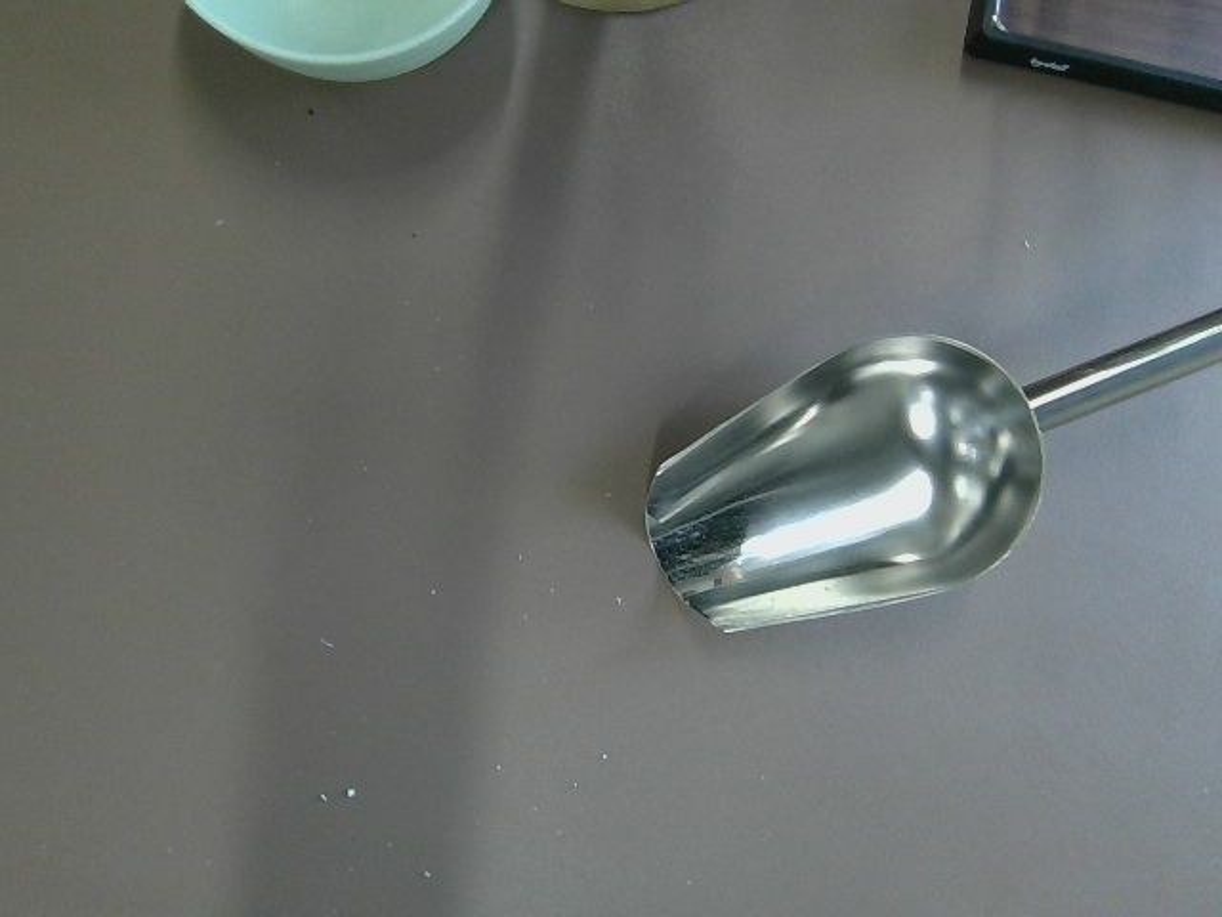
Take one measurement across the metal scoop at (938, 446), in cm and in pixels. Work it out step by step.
Physical size ≈ 9.6 cm
Opposite edges: (917, 336), (965, 580)
Apparent size = √((965 - 917)² + (580 - 336)²) = 249 px
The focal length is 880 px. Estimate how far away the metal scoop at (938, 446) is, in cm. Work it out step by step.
Distance from the camera = focal length · physical size / apparent size = 880 · 9.6 / 249 = 33.9 cm
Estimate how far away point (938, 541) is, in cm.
34.3
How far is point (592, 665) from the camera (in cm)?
35.8
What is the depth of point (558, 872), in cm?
35.5
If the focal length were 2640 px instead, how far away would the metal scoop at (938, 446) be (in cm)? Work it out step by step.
Distance from the camera = focal length · physical size / apparent size = 2640 · 9.6 / 249 = 101.8 cm
